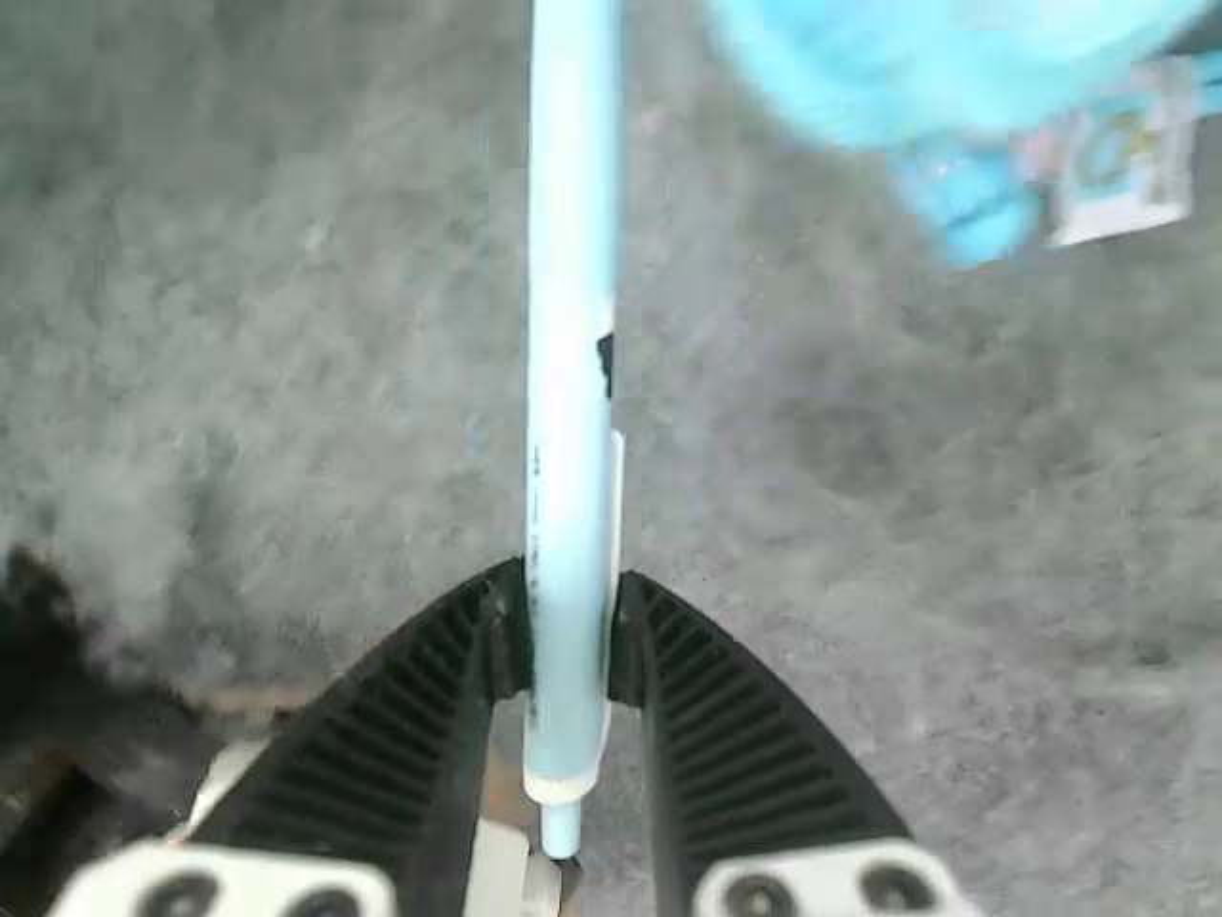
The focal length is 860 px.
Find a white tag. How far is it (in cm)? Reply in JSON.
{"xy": [1121, 180], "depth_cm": 16.6}
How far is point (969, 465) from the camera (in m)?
0.193
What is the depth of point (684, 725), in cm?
9.8
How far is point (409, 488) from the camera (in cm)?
19.6
